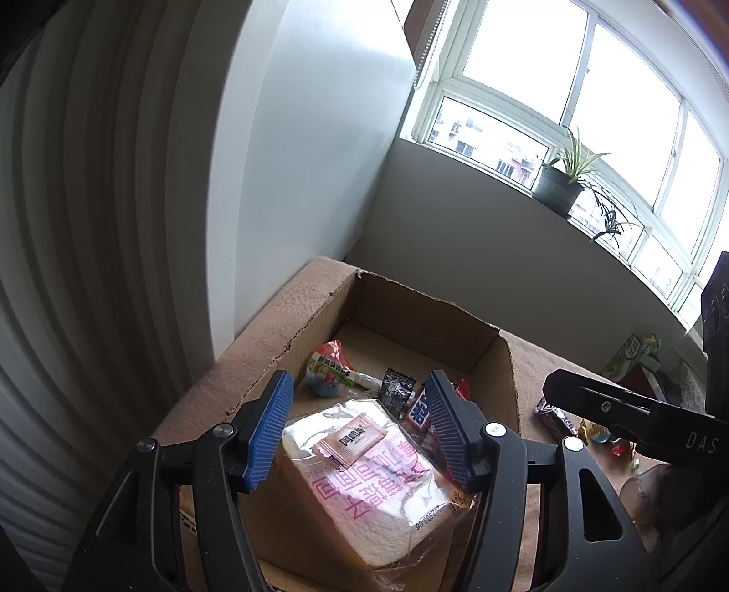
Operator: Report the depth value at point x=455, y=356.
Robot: 0.277 meters.
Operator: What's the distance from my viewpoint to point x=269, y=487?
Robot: 0.139 meters.
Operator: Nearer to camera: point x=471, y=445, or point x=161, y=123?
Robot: Point x=471, y=445.
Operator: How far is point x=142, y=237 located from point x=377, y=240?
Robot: 0.688 meters.
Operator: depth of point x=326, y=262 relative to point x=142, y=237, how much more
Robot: 0.233 meters.
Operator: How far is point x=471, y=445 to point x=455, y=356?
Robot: 0.220 meters.
